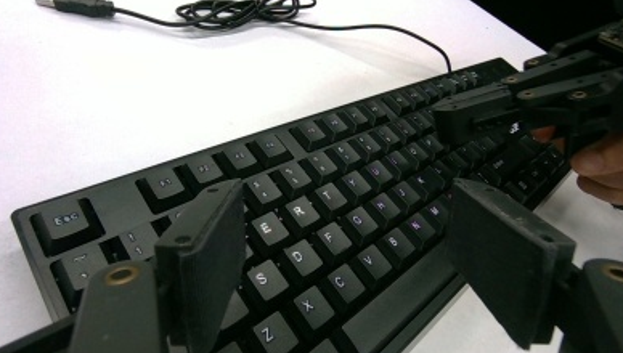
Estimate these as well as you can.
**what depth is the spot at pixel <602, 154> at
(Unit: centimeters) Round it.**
18cm

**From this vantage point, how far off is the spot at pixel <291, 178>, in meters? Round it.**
0.17m

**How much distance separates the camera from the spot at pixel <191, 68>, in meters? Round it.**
0.24m

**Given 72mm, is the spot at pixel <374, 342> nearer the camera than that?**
no

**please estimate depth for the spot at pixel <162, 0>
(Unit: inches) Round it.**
11in

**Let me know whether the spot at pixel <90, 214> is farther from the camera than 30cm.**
no

